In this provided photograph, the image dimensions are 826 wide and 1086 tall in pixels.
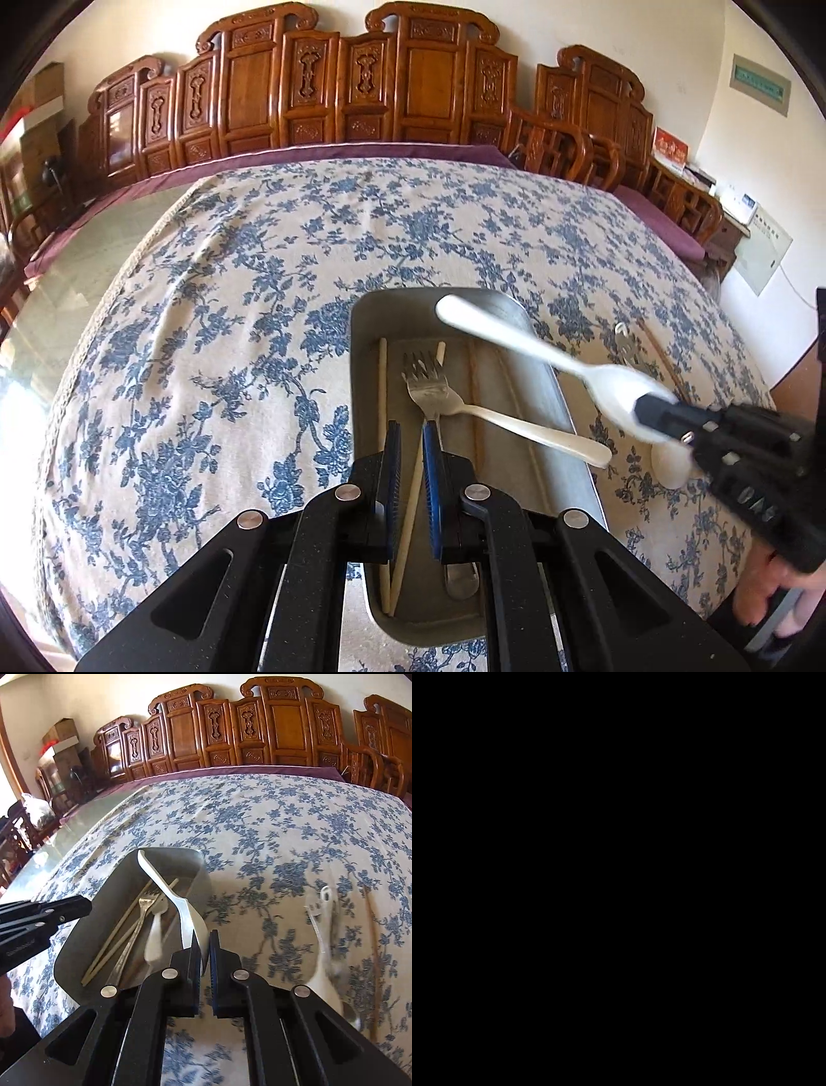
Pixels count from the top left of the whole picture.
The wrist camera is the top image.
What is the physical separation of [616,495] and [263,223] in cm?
48.0

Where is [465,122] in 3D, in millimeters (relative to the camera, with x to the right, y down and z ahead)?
(210, -901, 1002)

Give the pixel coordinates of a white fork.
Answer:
(537, 432)

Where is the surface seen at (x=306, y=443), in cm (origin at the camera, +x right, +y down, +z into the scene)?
(-7.0, 6.1, 19.6)

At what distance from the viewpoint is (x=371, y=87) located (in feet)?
2.881

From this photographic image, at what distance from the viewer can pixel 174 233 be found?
35.0 cm

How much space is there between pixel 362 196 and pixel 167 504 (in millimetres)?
437

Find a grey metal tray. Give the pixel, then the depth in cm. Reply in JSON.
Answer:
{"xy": [542, 371], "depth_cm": 19.2}

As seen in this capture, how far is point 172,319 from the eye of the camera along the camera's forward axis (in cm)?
24.6

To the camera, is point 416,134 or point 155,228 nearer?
point 155,228

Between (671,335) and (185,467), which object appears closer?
(185,467)

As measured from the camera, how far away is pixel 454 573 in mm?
152

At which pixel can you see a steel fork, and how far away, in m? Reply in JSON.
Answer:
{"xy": [431, 385], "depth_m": 0.220}

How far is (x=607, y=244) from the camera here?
42.8cm

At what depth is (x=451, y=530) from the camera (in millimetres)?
70

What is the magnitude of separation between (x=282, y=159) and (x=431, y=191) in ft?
2.409

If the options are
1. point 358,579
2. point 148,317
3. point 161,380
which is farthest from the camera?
point 148,317

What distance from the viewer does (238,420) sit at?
0.652ft

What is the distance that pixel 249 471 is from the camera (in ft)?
0.584

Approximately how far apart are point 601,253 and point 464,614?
0.477 meters
